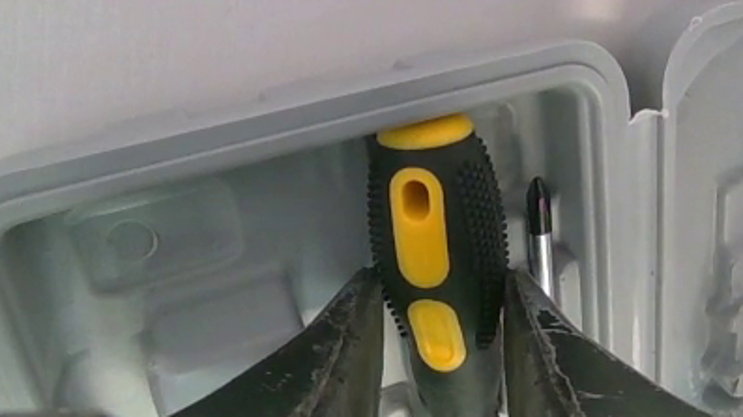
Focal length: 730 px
the grey hinged plastic tool case at pixel (223,124) side-to-side offset: Left 1.3 inches
Euclidean distance to the black-and-yellow screwdriver at pixel (420,217) from fingertips: 1.0 inches
the grey hinged plastic tool case at pixel (223,124) range from camera: 4.6 inches
